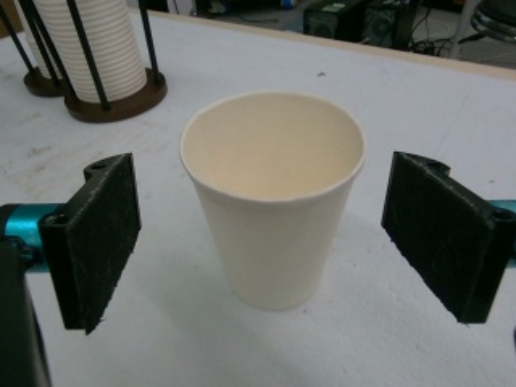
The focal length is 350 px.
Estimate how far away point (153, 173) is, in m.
0.276
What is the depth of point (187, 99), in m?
0.364
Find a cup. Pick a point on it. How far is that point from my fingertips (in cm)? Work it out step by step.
Where the fingertips would meet: pixel (261, 213), depth ~ 11.2 cm
Cup: pixel (273, 149), depth ~ 18.1 cm
Ahead = object depth - fingertip depth = 18.1 - 11.2 = 6.9 cm
Right of the fingertips ~ 1.2 cm
Down from the fingertips ~ -2.9 cm
Distance = sqrt(ahead**2 + right**2 + down**2) = sqrt(6.9**2 + 1.2**2 + (-2.9)**2) = 7.6 cm
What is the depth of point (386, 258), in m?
0.199
